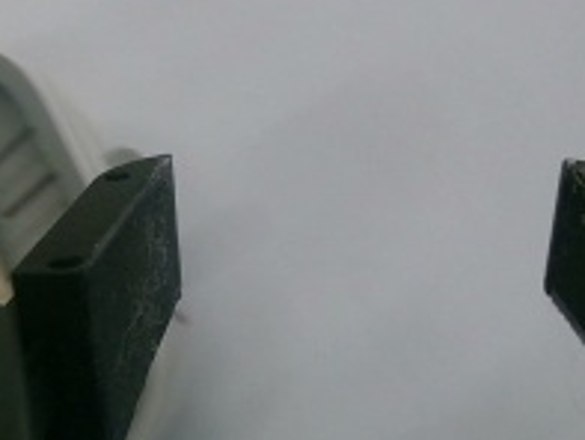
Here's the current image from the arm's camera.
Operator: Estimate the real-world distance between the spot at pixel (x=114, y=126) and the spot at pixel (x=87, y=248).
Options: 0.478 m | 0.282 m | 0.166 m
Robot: 0.166 m
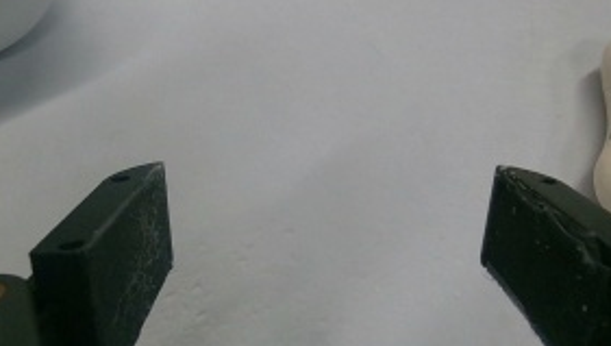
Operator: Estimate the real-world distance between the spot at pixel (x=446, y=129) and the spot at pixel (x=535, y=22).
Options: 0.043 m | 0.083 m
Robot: 0.083 m
